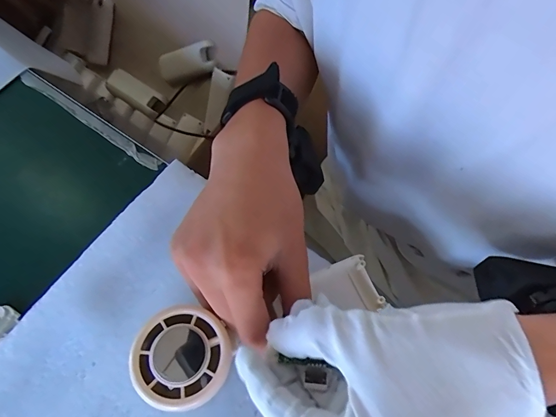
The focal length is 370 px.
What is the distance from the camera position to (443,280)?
40.3 centimetres

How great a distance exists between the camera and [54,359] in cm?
25.6

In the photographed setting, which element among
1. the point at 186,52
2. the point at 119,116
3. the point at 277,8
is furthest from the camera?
the point at 119,116

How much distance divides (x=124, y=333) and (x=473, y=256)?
0.892ft

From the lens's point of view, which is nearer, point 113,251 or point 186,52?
point 113,251

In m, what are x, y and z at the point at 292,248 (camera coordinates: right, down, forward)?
(0.009, 0.024, 0.216)

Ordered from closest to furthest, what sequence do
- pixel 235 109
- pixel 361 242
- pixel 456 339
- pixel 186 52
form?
1. pixel 456 339
2. pixel 235 109
3. pixel 361 242
4. pixel 186 52

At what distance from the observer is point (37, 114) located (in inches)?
14.28

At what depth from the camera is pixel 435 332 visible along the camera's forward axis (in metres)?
0.158

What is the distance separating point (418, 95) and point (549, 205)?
0.325ft

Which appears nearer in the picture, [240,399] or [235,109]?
[240,399]

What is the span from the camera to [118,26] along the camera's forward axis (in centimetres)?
60.7

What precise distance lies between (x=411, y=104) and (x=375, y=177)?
8.5 centimetres

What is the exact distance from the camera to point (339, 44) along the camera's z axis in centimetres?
27.9

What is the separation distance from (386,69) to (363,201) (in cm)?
15.1

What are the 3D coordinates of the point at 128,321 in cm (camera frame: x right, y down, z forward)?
(-10.8, 8.1, 26.3)

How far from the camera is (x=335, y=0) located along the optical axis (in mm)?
261

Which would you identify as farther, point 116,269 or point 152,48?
point 152,48

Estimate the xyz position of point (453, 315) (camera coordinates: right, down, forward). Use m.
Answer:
(0.079, 0.048, 0.163)

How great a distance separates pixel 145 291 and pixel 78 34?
0.559 meters

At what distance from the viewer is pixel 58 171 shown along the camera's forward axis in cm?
38.3

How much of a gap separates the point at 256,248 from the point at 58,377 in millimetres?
176

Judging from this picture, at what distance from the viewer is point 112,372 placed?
0.819 feet
